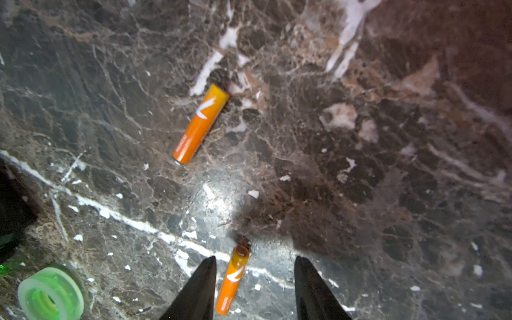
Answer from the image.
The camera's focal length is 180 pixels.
To drag a selection box from the center of the orange battery at <216, 99> to the center of the green tape roll at <48, 289> in top-origin pixel coordinates, would the y displacement be negative or positive?

positive

After the wrist spins the camera half a turn around its viewing axis, where would the green tape roll at <48, 289> be relative to the orange battery at <216, 99>: right or left?

right

To make the green tape roll at <48, 289>'s bounding box enclose the orange battery at <216, 99> as well, do you extend it on the left or right side?

right

